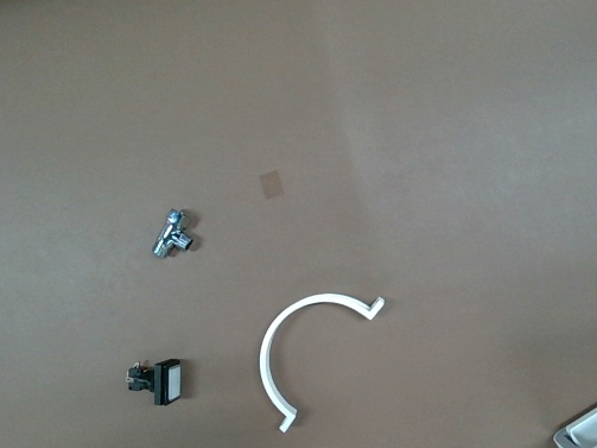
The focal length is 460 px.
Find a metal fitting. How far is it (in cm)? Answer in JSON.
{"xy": [171, 238], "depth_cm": 54.7}
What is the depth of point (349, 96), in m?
0.54
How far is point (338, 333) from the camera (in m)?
0.56
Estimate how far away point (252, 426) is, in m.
0.57
